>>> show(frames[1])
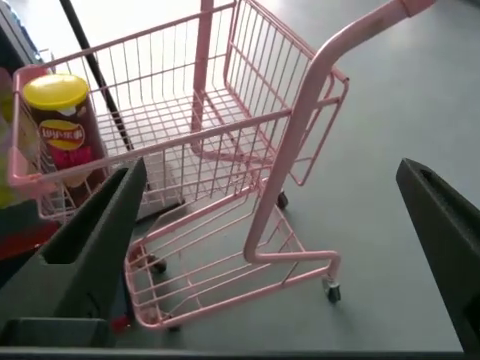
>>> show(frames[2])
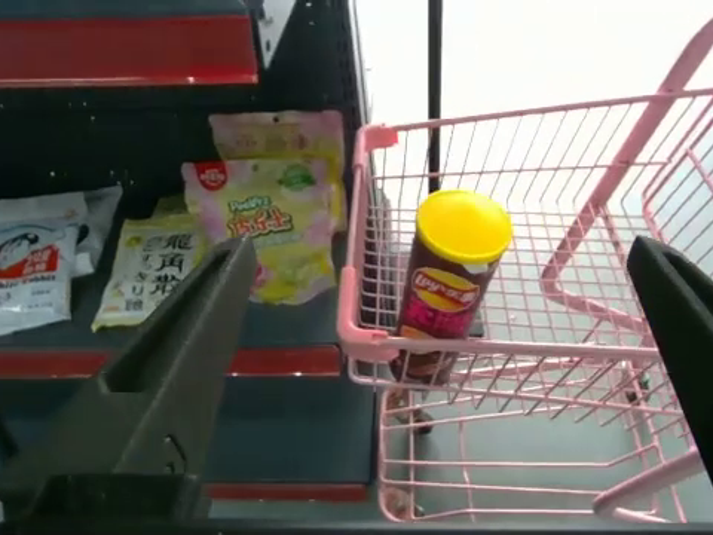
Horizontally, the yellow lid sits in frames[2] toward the right.
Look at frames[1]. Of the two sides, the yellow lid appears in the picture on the left.
